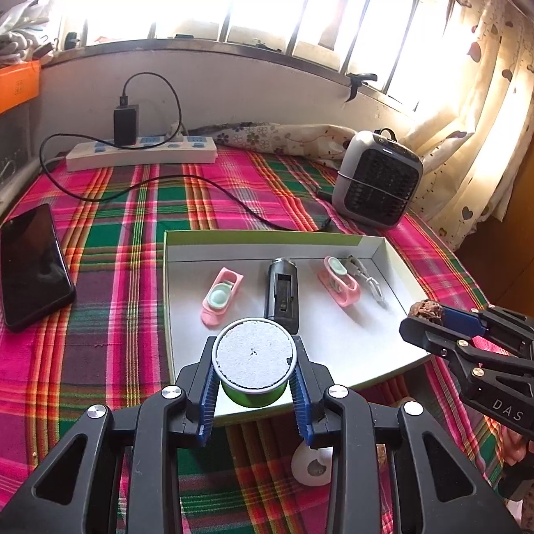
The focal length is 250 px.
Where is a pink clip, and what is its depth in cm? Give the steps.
Pixel: (338, 282)
Edge pixels: (323, 261), (354, 303)
Size in the image = √((354 − 323)² + (303 − 261)²) = 52 px
True size ≈ 4.9 cm
Distance from the camera = focal length × true size / size in the image = 250 × 4.9 / 52 = 23.6 cm
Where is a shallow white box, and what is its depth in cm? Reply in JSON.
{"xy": [356, 341], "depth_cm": 20.4}
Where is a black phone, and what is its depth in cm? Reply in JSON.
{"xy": [37, 286], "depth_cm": 15.8}
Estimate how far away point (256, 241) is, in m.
0.226
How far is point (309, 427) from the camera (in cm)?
6.7
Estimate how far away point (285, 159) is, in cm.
47.1
